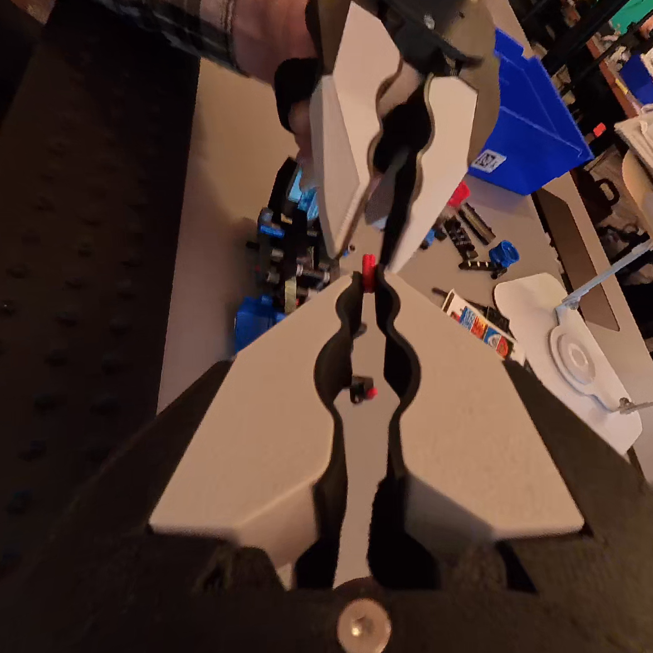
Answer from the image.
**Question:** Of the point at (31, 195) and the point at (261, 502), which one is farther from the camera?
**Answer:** point at (31, 195)

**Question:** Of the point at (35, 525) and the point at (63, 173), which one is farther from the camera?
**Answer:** point at (63, 173)

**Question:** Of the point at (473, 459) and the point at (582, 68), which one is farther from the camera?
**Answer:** point at (582, 68)

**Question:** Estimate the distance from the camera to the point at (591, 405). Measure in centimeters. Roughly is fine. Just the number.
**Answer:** 48

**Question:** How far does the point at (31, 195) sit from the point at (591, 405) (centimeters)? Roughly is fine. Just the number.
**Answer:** 53

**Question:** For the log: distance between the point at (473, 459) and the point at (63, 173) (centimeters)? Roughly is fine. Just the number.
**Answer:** 28

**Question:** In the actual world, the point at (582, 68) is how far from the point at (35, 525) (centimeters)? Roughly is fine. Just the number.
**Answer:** 283

